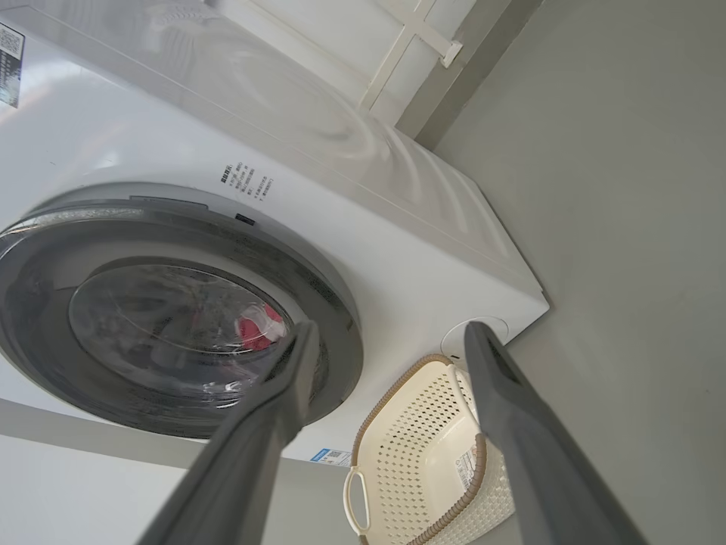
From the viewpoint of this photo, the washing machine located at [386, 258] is 45.5 centimetres away.
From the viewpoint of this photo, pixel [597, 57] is 66.1 centimetres away.
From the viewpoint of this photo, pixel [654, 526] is 34.7 centimetres away.
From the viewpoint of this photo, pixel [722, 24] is 46.7 centimetres away.
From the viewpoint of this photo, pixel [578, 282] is 53.1 centimetres away.
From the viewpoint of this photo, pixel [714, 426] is 33.5 centimetres away.
